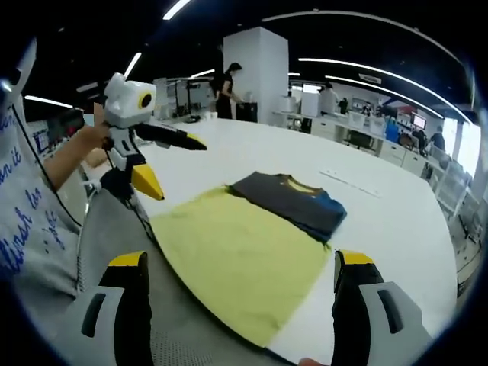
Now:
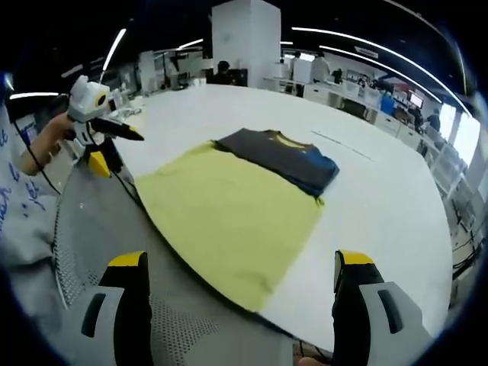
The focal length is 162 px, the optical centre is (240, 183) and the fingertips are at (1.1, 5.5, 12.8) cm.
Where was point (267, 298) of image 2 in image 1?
[275, 334]
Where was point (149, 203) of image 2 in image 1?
[166, 244]
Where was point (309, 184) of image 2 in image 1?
[317, 230]
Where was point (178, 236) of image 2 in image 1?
[193, 278]
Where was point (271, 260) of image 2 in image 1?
[280, 302]
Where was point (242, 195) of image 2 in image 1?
[255, 242]
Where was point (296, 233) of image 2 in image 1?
[304, 278]
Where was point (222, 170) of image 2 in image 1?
[235, 215]
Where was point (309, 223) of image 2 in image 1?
[317, 268]
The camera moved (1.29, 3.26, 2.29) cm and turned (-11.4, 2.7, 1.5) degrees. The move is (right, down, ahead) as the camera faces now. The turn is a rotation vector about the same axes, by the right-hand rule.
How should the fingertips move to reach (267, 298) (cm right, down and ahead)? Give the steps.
Same point in image 1: (275, 334)
Lens distortion: too large to triangulate
Estimated depth ≈ 17.1 cm
Right of the camera ≈ 3.4 cm
Down from the camera ≈ 15.1 cm
From the fingertips = (right, down, depth) - fingertips = (3.4, 15.1, 17.1) - (1.1, 5.5, 12.8) = (2.3, 9.6, 4.3) cm
Between the fingers? no
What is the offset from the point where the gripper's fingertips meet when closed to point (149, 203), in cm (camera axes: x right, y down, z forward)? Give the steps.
Same point in image 1: (166, 244)
Lens distortion: too large to triangulate
Estimated depth ≈ 29.1 cm
Right of the camera ≈ -18.5 cm
Down from the camera ≈ 4.0 cm
From the fingertips = (right, down, depth) - fingertips = (-18.5, 4.0, 29.1) - (1.1, 5.5, 12.8) = (-19.6, -1.5, 16.3) cm
Between the fingers? no
